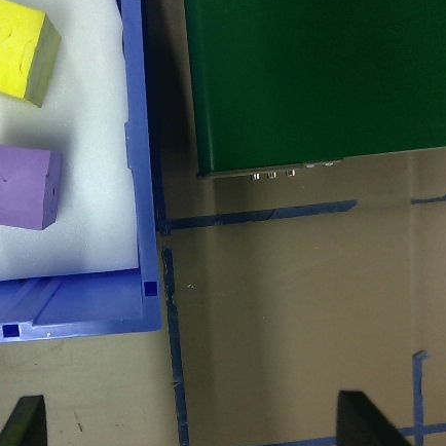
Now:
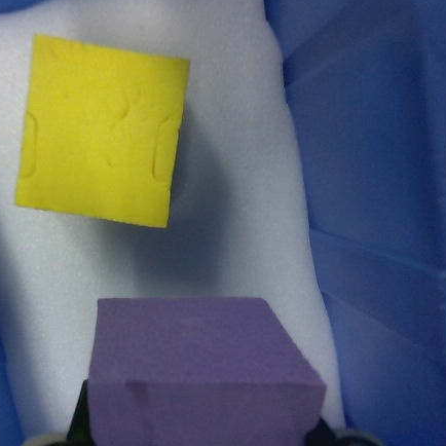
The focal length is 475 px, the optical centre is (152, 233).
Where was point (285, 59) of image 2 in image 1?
[123, 29]
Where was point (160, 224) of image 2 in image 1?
[20, 95]
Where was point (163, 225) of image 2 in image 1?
[21, 97]
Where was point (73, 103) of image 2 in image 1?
out of view
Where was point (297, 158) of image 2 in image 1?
[124, 90]
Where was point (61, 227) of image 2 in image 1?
out of view
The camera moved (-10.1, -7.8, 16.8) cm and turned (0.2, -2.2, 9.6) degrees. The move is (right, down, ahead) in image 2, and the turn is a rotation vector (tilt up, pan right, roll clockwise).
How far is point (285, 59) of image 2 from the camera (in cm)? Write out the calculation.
In image 1: (123, 29)
Lens distortion: small
With the camera's turn undone = (123, 29) rotated by (-0.2, 2.2, -9.6) degrees = (108, 38)
Disparity in x = 108 - 285 = -177 px
Pixels from centre = 108 - 152 = -44 px
Depth = (focal length × move right - pixels from centre × move ahead) / disparity = (475 × (-10.1) - (-44) × 16.8) / (-177) = (-4797.5 - (-739.2)) / (-177) = -4058.3 / (-177) = 22.9 cm
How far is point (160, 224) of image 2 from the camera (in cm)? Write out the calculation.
In image 1: (20, 95)
Lens distortion: small
With the camera's turn undone = (20, 95) rotated by (-0.2, 2.2, -9.6) degrees = (19, 120)
Disparity in x = 19 - 160 = -141 px
Pixels from centre = 19 - 152 = -133 px
Depth = (focal length × move right - pixels from centre × move ahead) / disparity = (475 × (-10.1) - (-133) × 16.8) / (-141) = (-4797.5 - (-2234.4)) / (-141) = -2563.1 / (-141) = 18.2 cm
